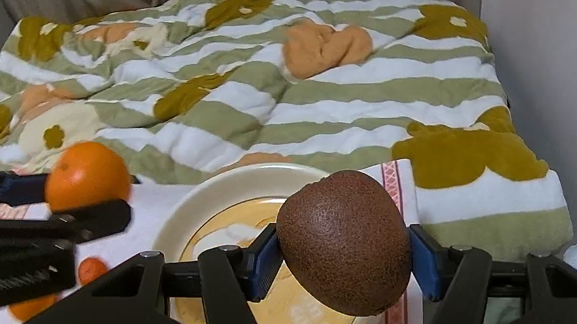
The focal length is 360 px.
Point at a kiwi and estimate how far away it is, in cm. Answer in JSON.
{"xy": [343, 241], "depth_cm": 12.0}
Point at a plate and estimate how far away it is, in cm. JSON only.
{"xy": [228, 209], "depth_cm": 32.6}
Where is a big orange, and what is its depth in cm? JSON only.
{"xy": [89, 174], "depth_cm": 15.9}
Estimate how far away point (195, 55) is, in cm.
90.8
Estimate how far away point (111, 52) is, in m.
0.909
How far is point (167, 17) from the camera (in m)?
1.068
